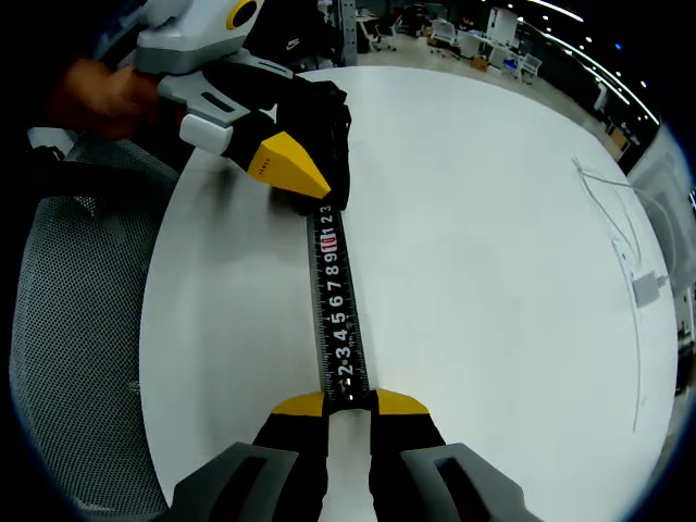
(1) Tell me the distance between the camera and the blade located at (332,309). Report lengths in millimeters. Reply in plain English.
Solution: It's 120 mm away.
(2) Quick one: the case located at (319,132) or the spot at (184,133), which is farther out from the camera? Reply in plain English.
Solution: The case located at (319,132) is deeper.
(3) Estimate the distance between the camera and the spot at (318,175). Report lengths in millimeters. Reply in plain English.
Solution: I'd estimate 129 mm.
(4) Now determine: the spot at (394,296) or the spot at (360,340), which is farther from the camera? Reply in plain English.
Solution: The spot at (394,296), by depth.
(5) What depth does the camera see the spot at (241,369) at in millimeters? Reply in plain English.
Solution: Roughly 131 mm from the viewpoint.
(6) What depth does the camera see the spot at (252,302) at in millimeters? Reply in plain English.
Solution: Somewhere near 148 mm.
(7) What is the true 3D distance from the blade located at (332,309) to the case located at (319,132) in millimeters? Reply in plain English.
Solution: Around 113 mm, point to point.
